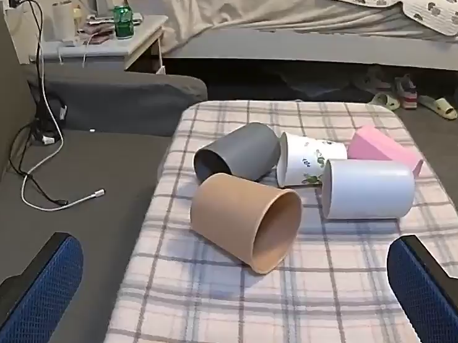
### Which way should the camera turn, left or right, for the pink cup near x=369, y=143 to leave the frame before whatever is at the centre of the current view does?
left

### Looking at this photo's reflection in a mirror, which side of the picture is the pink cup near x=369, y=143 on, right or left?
left

